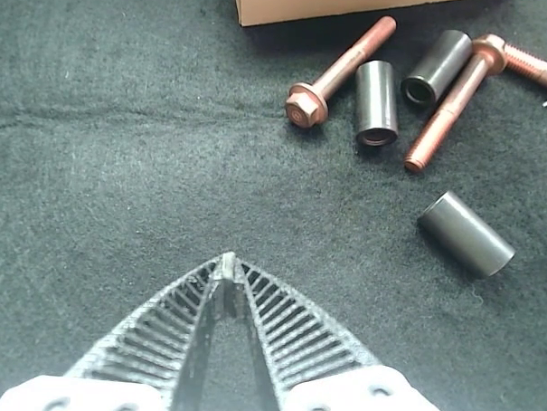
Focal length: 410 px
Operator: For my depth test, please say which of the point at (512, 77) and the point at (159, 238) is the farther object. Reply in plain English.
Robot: The point at (512, 77) is farther.
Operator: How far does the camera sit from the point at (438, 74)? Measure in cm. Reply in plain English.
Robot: I'd say 17.5 cm.
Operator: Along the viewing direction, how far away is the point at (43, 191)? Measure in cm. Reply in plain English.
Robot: The camera is 15.8 cm from the point at (43, 191).
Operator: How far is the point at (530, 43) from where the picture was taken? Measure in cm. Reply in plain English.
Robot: The camera is 19.9 cm from the point at (530, 43).
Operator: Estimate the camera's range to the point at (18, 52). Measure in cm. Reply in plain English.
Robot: The point at (18, 52) sits about 18.0 cm away.
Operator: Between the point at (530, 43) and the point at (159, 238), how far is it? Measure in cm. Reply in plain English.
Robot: Best guess: 19.5 cm.
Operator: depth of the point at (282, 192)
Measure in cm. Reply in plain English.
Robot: The point at (282, 192) sits about 16.5 cm away.
